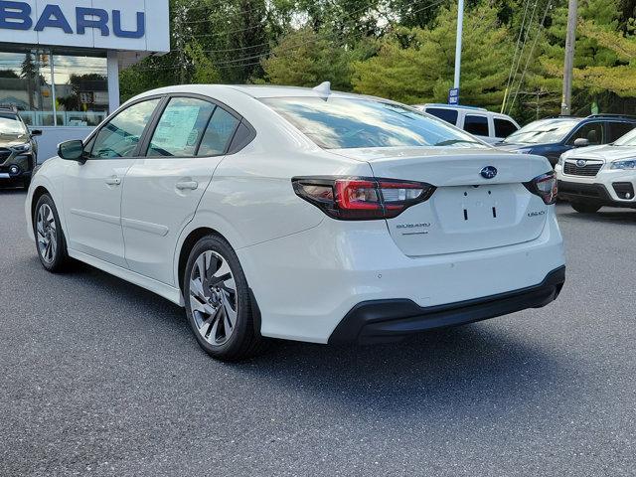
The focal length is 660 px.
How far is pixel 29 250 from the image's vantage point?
276 inches

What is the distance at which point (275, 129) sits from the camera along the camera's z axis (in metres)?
3.60

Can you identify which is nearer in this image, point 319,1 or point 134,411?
point 134,411

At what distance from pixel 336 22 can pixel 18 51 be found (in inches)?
1276

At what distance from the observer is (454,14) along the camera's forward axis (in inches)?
1156

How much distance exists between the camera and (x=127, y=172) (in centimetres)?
450

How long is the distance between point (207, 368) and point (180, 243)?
0.77 meters

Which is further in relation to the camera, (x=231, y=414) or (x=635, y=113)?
(x=635, y=113)

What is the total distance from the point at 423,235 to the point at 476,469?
1081 mm

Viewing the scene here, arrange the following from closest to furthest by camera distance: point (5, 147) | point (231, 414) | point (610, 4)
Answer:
point (231, 414), point (5, 147), point (610, 4)

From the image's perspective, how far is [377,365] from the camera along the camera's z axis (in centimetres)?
375

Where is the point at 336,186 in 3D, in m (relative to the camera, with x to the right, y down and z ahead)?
(0.08, -0.24, 3.05)

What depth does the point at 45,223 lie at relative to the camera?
5.92 meters

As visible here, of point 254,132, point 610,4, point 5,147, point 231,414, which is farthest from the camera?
point 610,4

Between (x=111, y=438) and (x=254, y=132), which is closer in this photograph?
(x=111, y=438)

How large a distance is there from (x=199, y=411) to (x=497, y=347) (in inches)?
75.5

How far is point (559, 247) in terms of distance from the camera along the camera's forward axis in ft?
12.3

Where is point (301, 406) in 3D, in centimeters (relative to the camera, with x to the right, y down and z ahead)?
(-8, 81, 321)

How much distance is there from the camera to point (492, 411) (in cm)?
315

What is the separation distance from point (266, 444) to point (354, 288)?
776 millimetres

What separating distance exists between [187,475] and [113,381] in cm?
108

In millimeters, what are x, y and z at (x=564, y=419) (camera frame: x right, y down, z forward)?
(1142, 839, 3064)

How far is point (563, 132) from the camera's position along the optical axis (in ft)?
41.6
